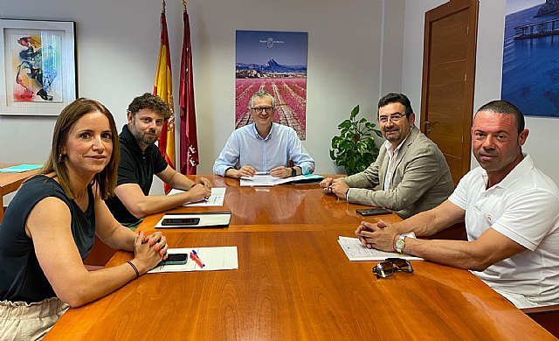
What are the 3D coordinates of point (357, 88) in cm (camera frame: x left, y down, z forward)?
(-84, -88, 532)

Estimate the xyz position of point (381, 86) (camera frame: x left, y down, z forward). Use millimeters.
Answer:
(-1095, -907, 5293)

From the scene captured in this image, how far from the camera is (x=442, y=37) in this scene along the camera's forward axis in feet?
14.1

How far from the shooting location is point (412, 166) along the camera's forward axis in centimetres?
260

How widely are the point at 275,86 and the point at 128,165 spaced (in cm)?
287

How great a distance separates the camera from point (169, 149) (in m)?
4.96

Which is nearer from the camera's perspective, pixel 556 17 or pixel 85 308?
pixel 85 308

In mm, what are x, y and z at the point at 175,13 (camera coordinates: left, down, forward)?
(1039, -1574, 4941)

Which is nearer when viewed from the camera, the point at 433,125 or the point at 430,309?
the point at 430,309

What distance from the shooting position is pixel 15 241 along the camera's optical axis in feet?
4.68

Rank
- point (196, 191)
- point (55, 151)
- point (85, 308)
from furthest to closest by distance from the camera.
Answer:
point (196, 191) > point (55, 151) > point (85, 308)

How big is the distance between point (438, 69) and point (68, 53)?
3.56 metres

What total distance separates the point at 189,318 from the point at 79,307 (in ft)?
1.01

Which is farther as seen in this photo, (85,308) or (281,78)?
(281,78)

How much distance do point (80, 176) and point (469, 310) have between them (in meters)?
1.22

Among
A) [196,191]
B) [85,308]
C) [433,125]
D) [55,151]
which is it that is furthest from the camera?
[433,125]

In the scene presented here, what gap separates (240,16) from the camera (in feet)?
16.6

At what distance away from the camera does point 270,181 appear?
3141mm

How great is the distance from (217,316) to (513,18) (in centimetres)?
297

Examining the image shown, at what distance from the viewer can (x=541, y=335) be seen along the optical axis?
1140mm

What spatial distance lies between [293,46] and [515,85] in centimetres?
249

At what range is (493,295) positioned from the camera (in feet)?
4.48

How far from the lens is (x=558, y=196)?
1.70 metres
